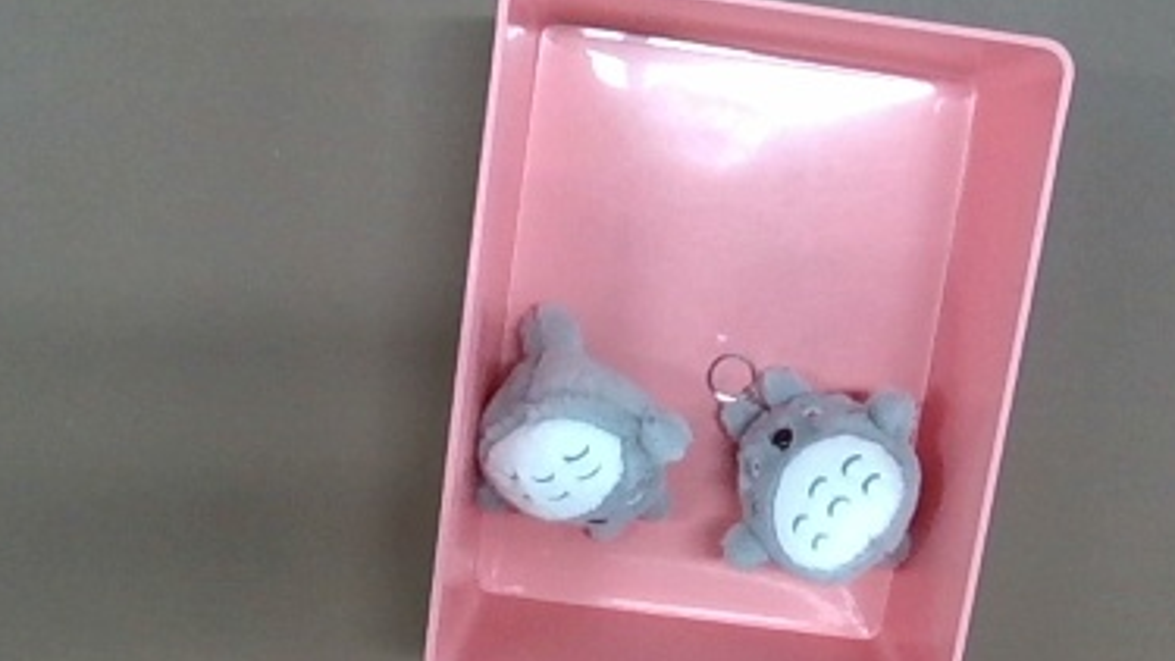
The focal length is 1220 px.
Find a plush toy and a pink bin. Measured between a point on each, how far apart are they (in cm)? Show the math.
Plush toy: pixel (578, 449), depth ~ 55.5 cm
Pink bin: pixel (775, 183), depth ~ 60.9 cm
Gap across the image ~ 16.1 cm
Depth gap = 60.9 - 55.5 = 5.4 cm
Total distance = sqrt(gap across the image**2 + depth gap**2) = sqrt(16.1**2 + 5.4**2) = 17.0 cm
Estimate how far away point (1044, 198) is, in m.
0.514
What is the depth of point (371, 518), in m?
0.638
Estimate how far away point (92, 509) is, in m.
0.638
